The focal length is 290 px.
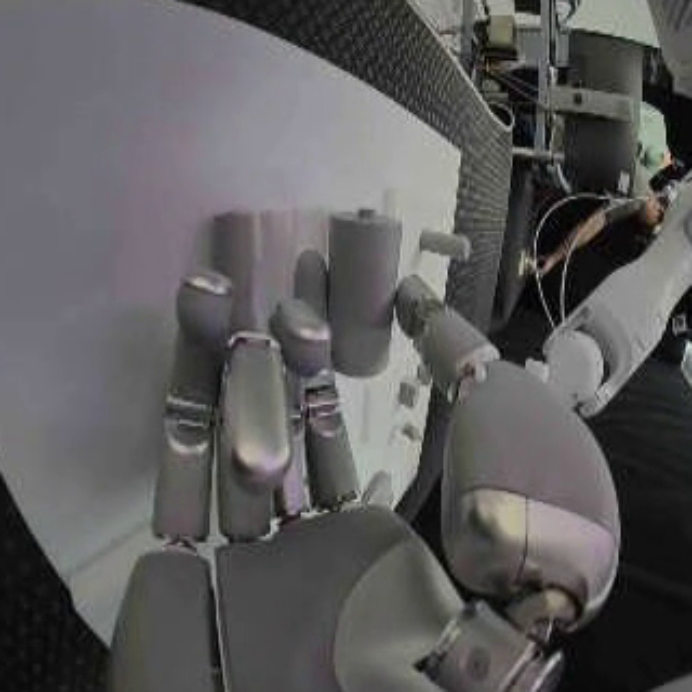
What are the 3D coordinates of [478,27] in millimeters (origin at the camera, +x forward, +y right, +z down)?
(898, 577, -1141)

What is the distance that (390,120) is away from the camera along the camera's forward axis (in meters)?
0.179

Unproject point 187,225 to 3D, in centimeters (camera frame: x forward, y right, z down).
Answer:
(10.0, -6.2, -3.7)

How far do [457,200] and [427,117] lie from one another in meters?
0.115

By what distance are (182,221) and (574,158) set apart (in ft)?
4.410

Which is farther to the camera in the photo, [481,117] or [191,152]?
[481,117]

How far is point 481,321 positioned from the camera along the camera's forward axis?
0.560 meters

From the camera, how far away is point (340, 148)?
151 mm

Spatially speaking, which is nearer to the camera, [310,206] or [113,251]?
[113,251]

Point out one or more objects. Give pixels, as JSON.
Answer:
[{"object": "grey cylinder", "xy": [362, 286]}]

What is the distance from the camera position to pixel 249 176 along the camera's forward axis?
115 mm

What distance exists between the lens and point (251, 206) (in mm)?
120

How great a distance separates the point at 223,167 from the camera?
10.5 cm

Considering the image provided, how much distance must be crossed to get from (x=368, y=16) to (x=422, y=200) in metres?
0.133

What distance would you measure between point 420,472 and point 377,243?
17.21 inches

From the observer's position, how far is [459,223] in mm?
338

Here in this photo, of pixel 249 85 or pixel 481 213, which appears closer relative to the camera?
pixel 249 85

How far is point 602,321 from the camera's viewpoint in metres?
0.300
